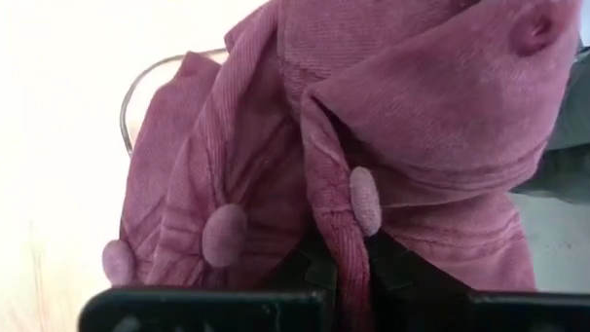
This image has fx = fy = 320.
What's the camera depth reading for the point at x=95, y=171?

I'd estimate 22.6 cm.

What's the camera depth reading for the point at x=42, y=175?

I'd estimate 21.6 cm.

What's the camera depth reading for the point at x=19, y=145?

I'd estimate 21.6 cm.

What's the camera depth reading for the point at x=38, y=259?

I'd estimate 20.7 cm.

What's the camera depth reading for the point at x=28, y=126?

I'd estimate 21.9 cm.

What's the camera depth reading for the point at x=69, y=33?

I'd estimate 23.7 cm.

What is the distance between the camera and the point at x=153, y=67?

Approximately 25.0 cm.

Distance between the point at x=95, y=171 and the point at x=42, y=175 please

3.2 cm

